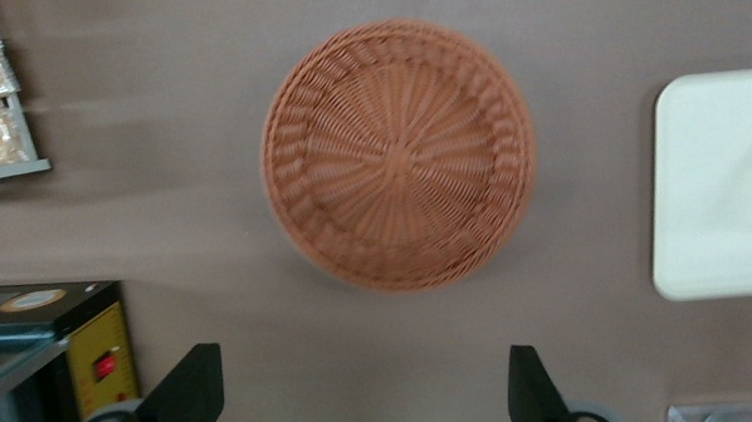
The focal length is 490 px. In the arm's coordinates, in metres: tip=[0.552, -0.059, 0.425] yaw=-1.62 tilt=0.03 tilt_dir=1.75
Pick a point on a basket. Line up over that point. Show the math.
Basket: at (399, 155)
Where the gripper would land: (404, 180)
Gap right in the image ≈ -0.005 m
Gap up in the image ≈ 0.029 m
Image right, in the arm's axes = (cos(yaw), sin(yaw)) = (cos(-1.62), sin(-1.62)) = (-0.049, -0.999)
Image up, in the arm's axes = (-sin(yaw), cos(yaw)) = (0.999, -0.049)
Move = gap right * image right + gap up * image up = -0.005 * (-0.049, -0.999) + 0.029 * (0.999, -0.049) = (0.029, 0.004) m
Goal = tip + move = (0.552, -0.059) + (0.029, 0.004) = (0.581, -0.055) m
Length of the move = sqrt(0.029^2 + 0.004^2) = 0.029 m
Lined up already (within 0.02 m)? 0.029 >= 0.02, so no
